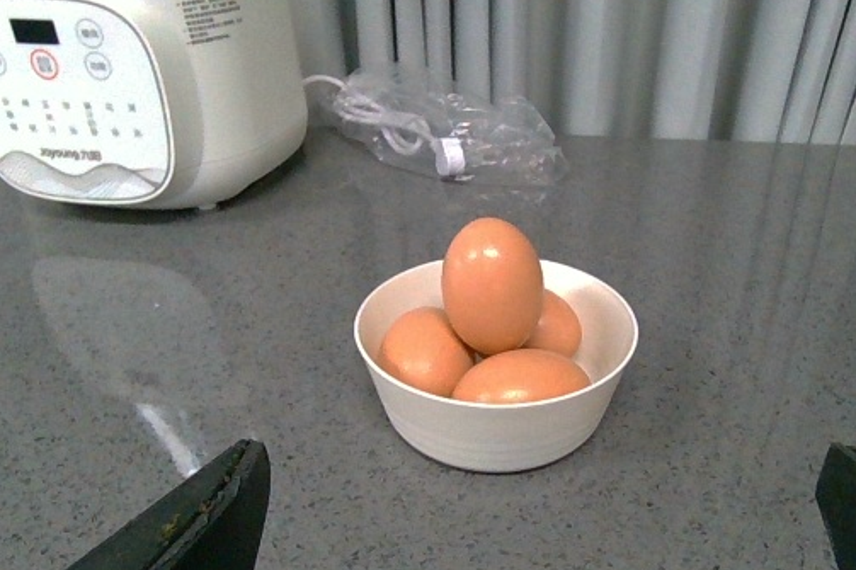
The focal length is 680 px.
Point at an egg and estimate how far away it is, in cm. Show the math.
Location: (494, 281)
Endpoints: (441, 286), (542, 286)
Apparent size = 542 - 441 = 101 px
True size ≈ 4.1 cm
Distance from the camera = focal length × true size / apparent size = 680 × 4.1 / 101 = 27.6 cm
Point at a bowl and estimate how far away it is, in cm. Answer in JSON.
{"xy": [479, 438], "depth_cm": 25.2}
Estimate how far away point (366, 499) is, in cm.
26.0
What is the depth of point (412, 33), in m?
0.66
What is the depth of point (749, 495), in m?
0.26
